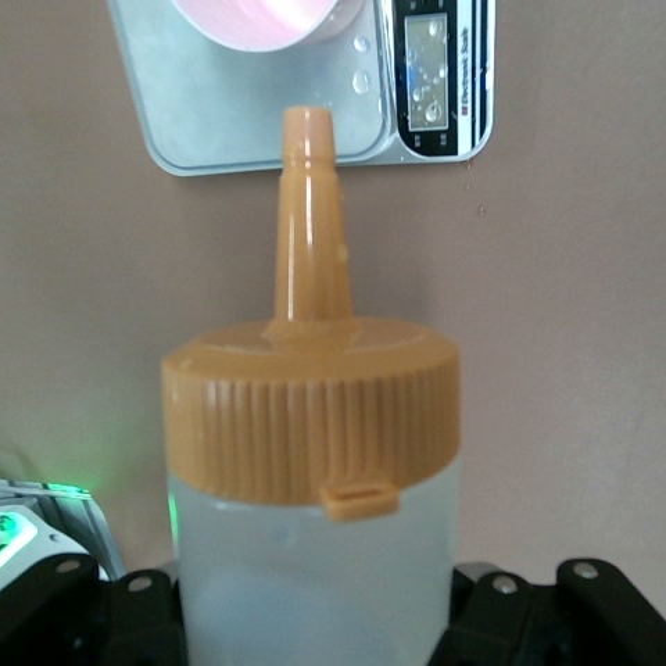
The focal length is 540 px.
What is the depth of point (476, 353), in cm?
37.3
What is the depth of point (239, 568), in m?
0.110
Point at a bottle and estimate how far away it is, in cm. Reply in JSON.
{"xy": [314, 422], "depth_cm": 15.1}
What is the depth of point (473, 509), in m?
0.434
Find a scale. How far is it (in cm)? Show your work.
Position in the image: (403, 79)
Opposite edges: (131, 88), (491, 88)
Span in pixels = 491 − 131 = 360 px
True span ≈ 19.9 cm
Distance from the camera = focal length × true span ÷ span in pixels = 540 × 19.9 ÷ 360 = 29.9 cm
